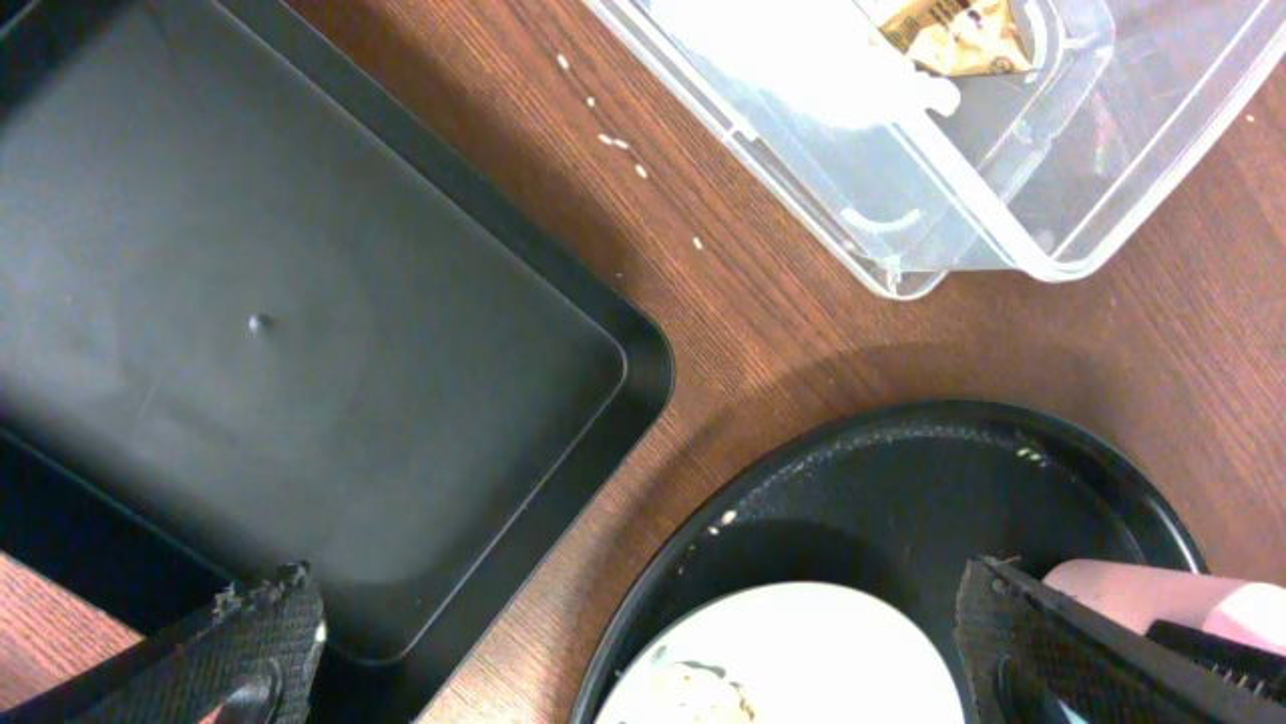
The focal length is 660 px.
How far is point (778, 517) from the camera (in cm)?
29.9
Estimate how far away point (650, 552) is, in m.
0.288
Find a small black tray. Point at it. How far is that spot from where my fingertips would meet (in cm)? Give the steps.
Where the fingertips would meet: at (639, 594), depth ≈ 9.5 cm
Small black tray: at (332, 379), depth ≈ 25.3 cm
Forward = object depth − fingertip depth = 25.3 − 9.5 = 15.8 cm
Right of the fingertips ≈ -12.1 cm
Down from the fingertips ≈ -2.8 cm
Total distance = √(forward² + right² + down²) = √(15.8² + (-12.1)² + (-2.8)²) = 20.1 cm
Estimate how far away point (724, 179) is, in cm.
29.1
